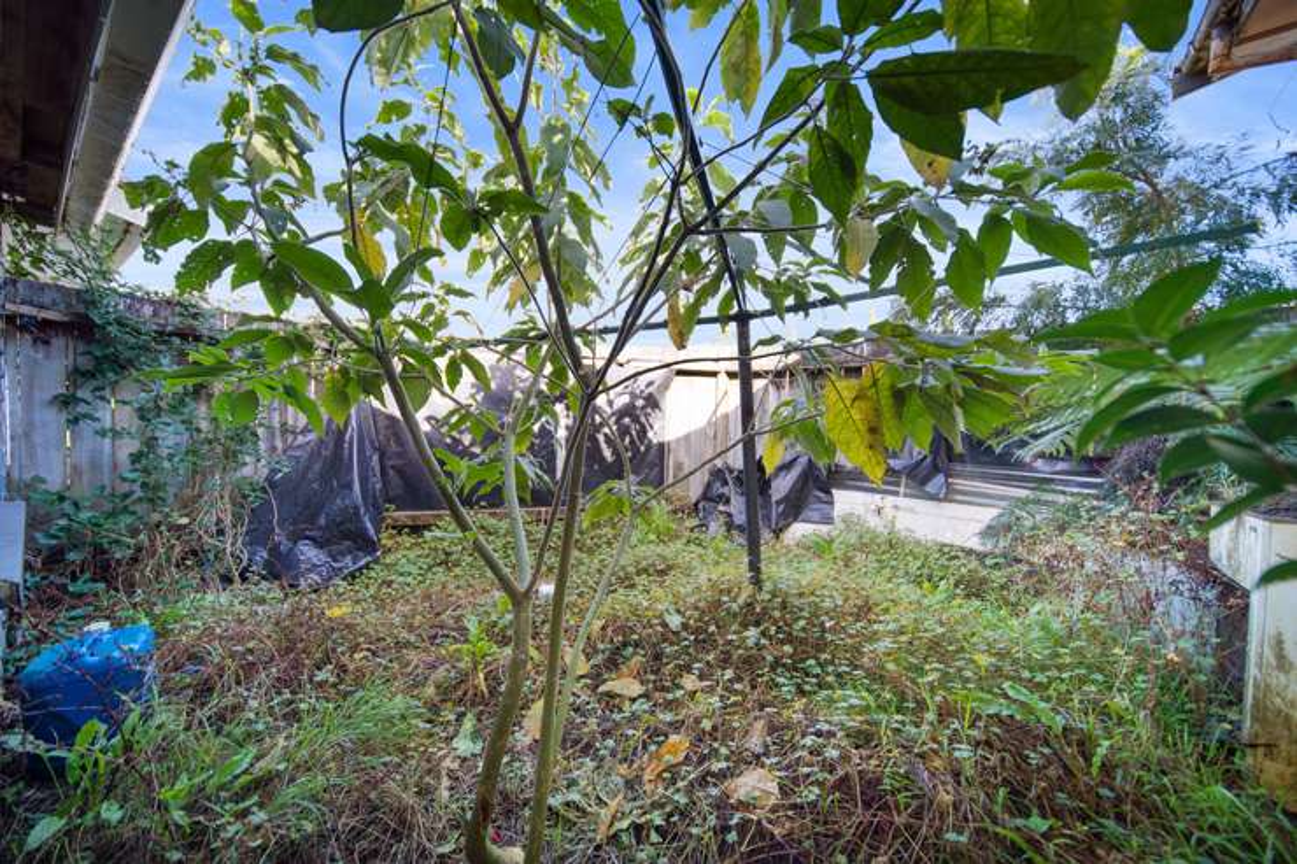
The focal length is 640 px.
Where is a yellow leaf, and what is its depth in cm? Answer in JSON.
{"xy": [856, 424], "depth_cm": 100.5}
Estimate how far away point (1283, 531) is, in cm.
143.1
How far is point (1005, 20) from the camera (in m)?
0.638
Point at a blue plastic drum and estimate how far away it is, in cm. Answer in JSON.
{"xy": [86, 682], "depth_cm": 167.9}
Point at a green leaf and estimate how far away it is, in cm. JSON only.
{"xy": [966, 77], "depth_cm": 59.8}
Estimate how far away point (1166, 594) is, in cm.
210.0
